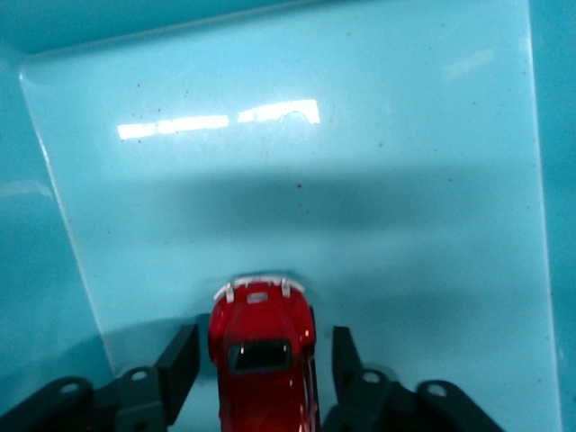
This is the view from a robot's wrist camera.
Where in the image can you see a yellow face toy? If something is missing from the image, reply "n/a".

n/a

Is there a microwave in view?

no

Locate the box floor with one point. If something is missing from the image, reply "n/a".

(297,162)

